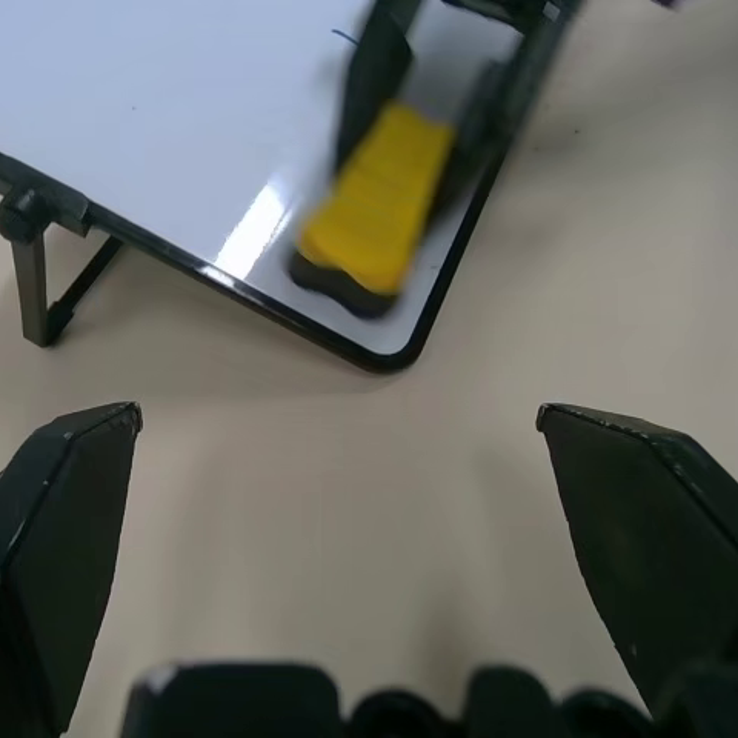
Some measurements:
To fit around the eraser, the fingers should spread 29 mm.
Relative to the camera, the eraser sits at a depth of 174 mm.
